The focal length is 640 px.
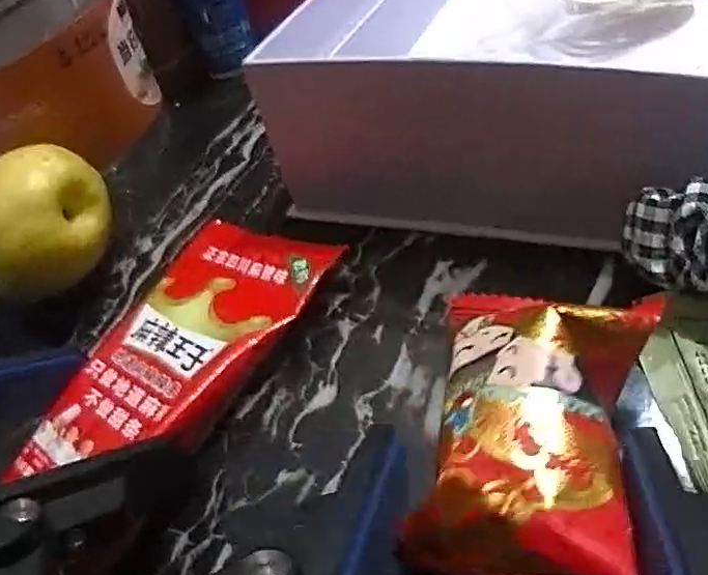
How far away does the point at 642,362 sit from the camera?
140 millimetres

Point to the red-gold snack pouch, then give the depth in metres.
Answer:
[528, 436], 0.104 metres

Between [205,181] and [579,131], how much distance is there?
0.499 ft

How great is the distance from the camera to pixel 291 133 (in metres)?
0.186

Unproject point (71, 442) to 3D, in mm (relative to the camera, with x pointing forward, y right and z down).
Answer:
(160, -79, 41)

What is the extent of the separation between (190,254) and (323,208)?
1.79 inches

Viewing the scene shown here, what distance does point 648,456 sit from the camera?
0.098 meters

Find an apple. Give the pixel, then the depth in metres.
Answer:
[35, 221], 0.188 metres

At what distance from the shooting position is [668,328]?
13.9 cm

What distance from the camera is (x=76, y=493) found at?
0.123 metres

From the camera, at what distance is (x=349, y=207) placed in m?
0.200

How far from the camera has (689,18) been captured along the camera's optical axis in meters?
0.238

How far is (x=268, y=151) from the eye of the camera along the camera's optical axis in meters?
0.246

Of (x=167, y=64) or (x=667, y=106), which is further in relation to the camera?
(x=167, y=64)

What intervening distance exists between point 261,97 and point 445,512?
127 mm

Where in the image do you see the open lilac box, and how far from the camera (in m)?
(517,115), 0.148 m

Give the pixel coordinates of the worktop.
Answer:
(486,281)

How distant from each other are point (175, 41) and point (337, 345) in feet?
0.646

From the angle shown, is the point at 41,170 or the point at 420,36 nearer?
the point at 41,170

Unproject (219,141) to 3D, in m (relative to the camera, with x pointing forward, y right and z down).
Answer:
(0.263, -0.059, -0.060)

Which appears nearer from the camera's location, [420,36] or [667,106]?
[667,106]
